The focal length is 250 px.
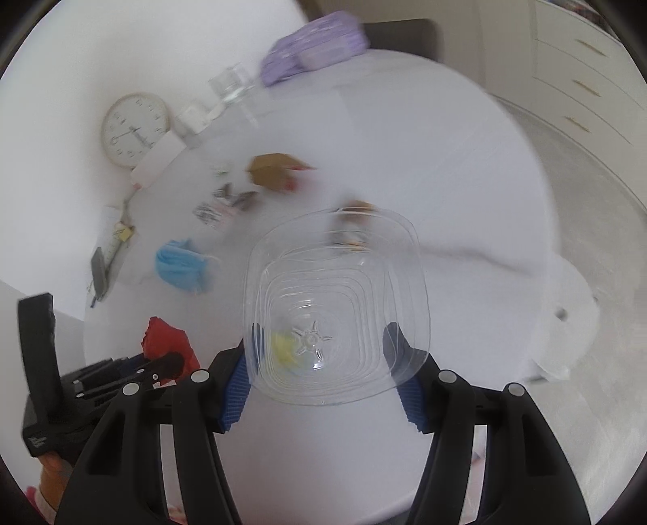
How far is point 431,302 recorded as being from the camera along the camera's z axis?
22.0 cm

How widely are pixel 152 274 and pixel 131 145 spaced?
0.505 m

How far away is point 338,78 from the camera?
46.6cm

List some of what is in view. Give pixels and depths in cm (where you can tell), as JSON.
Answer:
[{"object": "yellow scrap", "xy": [285, 345]}, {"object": "blue face mask", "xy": [180, 267], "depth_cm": 32.9}, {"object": "purple bag", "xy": [320, 45]}, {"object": "clear plastic container", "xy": [336, 299]}, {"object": "wall clock", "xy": [136, 129], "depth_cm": 52.6}]

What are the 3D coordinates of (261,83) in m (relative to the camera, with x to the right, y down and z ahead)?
(-0.201, -0.595, 0.633)

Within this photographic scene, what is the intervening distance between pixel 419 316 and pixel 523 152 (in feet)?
0.915

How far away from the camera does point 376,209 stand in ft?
0.926

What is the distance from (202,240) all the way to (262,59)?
0.741 m

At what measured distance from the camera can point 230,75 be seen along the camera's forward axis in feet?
1.792

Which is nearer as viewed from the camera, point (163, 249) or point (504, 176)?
point (504, 176)

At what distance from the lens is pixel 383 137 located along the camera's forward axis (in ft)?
1.082

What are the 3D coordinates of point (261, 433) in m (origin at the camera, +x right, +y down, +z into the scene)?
(-0.067, 0.184, 0.224)

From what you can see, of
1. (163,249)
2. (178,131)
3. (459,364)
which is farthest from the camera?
(178,131)

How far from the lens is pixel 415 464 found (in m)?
0.162

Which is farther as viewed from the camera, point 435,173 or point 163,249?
point 163,249

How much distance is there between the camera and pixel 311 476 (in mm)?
187

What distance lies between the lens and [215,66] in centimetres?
56.8

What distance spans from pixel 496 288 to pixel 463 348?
0.219ft
